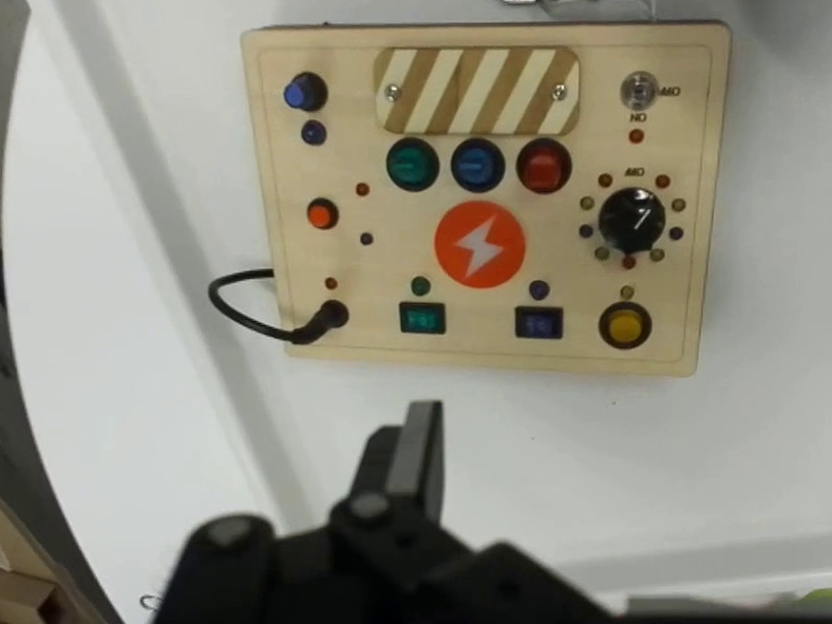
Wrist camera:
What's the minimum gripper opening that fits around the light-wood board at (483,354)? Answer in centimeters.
My estimate is 19.4 centimeters.

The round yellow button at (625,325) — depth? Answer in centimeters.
The depth is 34.0 centimeters.

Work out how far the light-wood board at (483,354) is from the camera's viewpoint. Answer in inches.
It's roughly 14.1 inches from the lens.

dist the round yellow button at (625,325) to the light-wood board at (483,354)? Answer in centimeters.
That's roughly 6.7 centimeters.

